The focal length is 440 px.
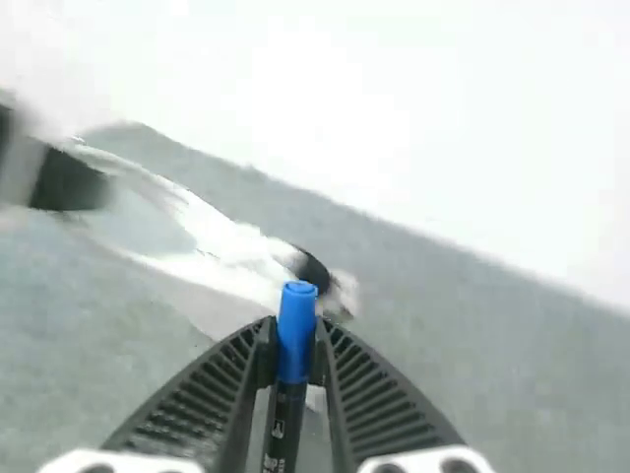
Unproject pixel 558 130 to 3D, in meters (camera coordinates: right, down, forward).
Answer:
(0.265, -0.120, 0.504)

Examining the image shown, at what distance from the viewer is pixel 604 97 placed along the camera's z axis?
1.517 feet

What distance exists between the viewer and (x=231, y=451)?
0.279 ft

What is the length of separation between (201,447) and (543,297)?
19.11 inches

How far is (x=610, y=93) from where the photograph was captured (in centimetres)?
45.8

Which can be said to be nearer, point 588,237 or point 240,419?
point 240,419

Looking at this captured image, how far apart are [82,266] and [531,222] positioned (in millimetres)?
529

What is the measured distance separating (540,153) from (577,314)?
19.0 centimetres

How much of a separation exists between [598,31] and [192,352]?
479mm

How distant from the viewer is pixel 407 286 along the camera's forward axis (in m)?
0.498

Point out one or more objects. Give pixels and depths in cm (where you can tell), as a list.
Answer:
- blue pen [293, 340]: 12.3 cm
- pouch [197, 246]

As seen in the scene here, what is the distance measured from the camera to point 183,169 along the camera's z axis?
2.203ft

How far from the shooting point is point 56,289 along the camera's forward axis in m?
0.413

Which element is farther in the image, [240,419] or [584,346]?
[584,346]

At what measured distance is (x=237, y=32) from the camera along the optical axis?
0.603 meters

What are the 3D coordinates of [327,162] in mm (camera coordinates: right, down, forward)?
(5, -114, 671)

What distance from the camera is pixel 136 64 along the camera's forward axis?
708 mm

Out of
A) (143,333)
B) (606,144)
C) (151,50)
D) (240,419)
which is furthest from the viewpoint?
(151,50)
